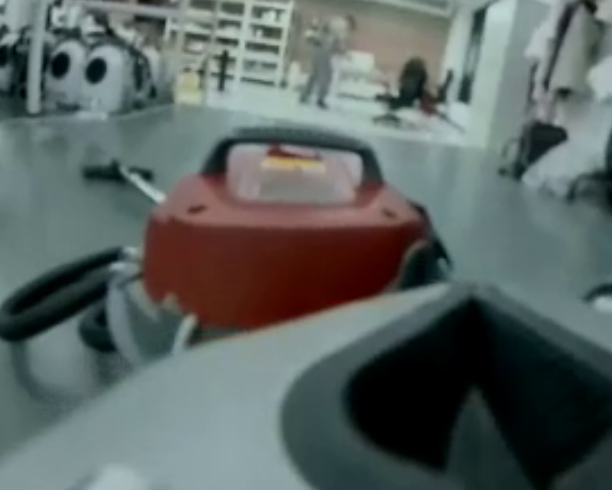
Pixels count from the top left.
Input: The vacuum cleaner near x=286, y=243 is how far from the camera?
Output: 209 millimetres
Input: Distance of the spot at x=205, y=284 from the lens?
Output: 220 millimetres
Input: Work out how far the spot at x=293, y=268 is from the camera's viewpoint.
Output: 213 millimetres
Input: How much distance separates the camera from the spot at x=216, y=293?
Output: 220 millimetres
